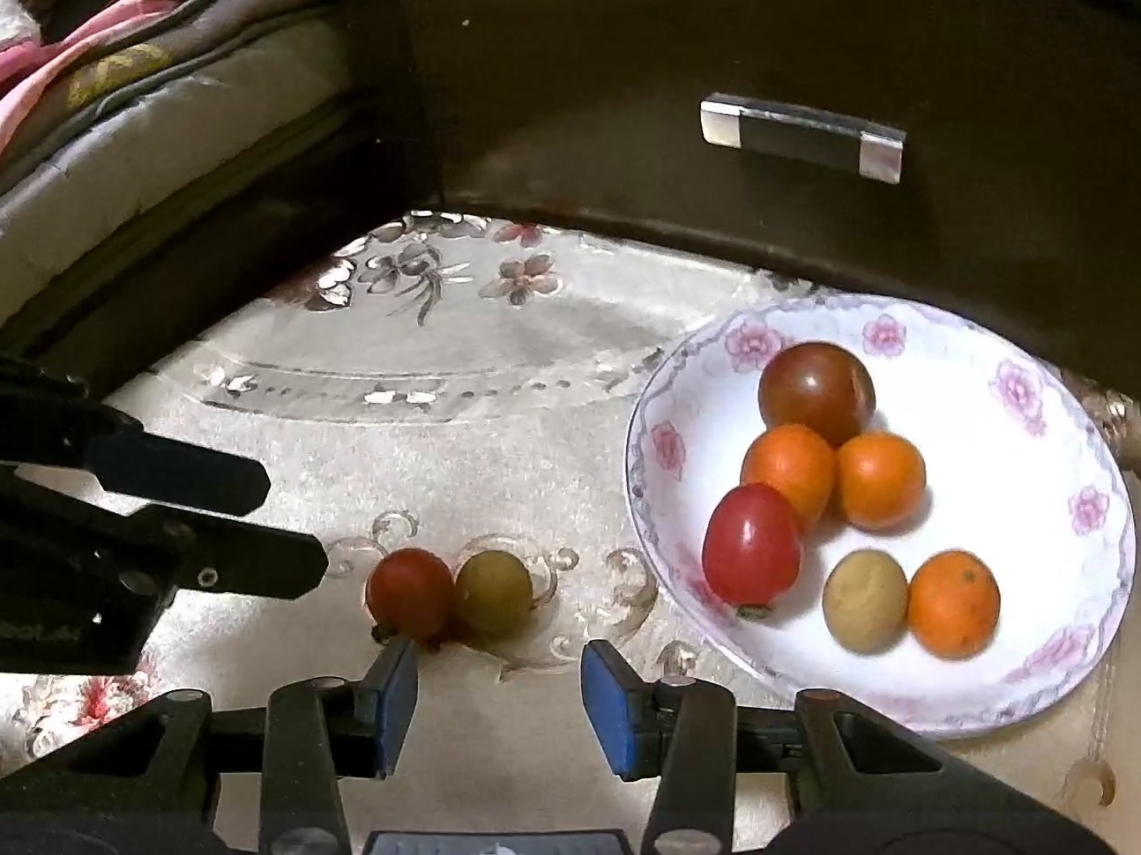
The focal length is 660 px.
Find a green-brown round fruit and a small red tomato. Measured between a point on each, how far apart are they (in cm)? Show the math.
Green-brown round fruit: pixel (495, 593), depth ≈ 19.6 cm
Small red tomato: pixel (408, 593), depth ≈ 19.7 cm
Gap across the image ≈ 2.6 cm
Depth gap = 19.7 - 19.6 = 0.1 cm
Total distance = √(gap across the image² + depth gap²) = √(2.6² + 0.1²) = 2.6 cm
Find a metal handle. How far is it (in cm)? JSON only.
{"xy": [801, 137], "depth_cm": 21.8}
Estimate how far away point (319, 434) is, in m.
0.281
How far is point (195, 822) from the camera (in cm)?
5.6
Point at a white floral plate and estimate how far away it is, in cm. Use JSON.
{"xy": [1044, 650], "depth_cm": 13.7}
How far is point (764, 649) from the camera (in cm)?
16.4
